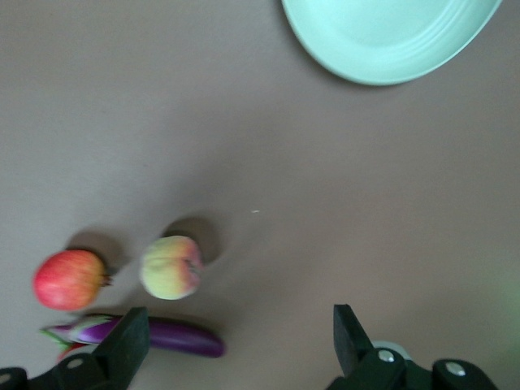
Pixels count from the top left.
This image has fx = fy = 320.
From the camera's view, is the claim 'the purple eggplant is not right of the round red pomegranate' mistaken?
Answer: yes
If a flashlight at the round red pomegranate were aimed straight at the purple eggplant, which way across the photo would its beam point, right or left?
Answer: right
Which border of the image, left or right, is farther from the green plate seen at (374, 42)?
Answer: left
